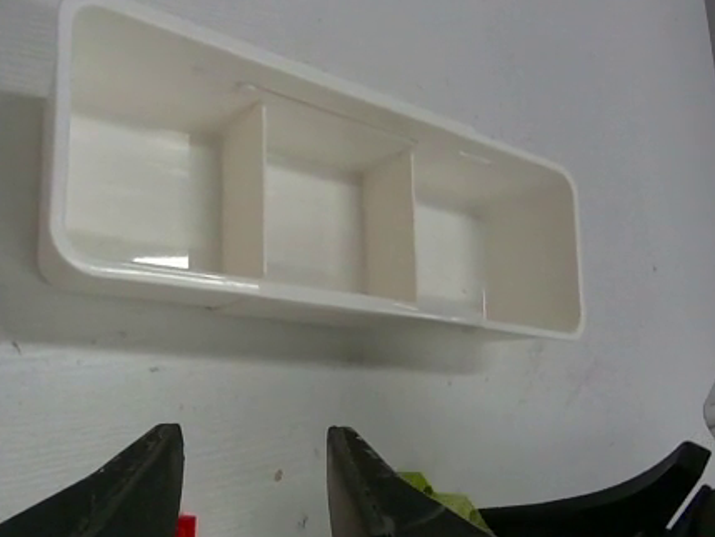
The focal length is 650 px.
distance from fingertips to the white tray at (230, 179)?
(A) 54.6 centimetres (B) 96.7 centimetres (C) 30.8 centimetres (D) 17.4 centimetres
(D)
